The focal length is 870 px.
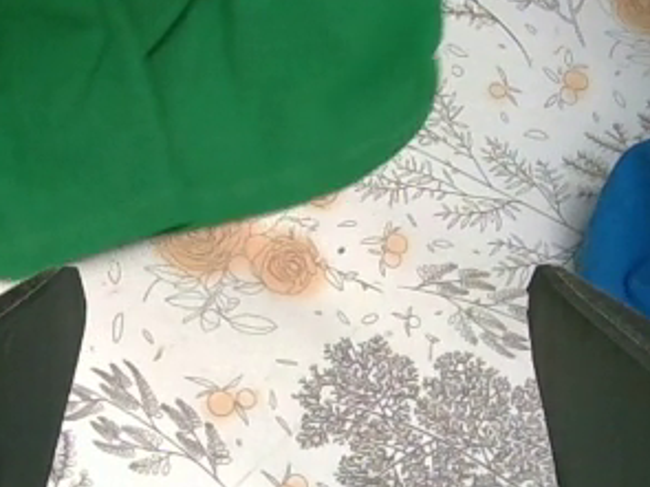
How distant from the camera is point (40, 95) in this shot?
359 mm

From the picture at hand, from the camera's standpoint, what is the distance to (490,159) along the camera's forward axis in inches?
16.56

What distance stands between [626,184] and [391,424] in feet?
0.48

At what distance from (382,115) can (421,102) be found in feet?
0.08

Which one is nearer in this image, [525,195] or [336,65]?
[336,65]

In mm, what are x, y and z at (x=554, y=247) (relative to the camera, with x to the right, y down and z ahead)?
(108, 2, 412)

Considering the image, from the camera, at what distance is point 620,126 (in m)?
0.43

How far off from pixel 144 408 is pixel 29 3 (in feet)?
0.57

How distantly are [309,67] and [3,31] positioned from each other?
131 mm

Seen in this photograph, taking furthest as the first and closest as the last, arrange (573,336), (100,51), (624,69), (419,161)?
(624,69)
(419,161)
(100,51)
(573,336)

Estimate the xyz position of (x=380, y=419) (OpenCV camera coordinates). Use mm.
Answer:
(24, 75, 381)

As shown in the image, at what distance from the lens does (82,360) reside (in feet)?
1.23

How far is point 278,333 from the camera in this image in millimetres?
386

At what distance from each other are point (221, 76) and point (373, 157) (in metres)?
0.08

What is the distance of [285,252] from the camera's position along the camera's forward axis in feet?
1.30

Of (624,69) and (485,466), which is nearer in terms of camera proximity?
(485,466)

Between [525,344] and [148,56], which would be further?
[525,344]

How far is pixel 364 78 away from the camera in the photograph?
39.6 centimetres

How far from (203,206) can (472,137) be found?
136 millimetres

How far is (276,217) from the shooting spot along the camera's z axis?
40.0 cm

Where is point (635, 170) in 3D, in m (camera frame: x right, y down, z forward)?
(0.133, -0.032, 0.372)

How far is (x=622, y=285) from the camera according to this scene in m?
0.39

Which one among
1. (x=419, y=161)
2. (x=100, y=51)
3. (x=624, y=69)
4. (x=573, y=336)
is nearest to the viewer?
(x=573, y=336)
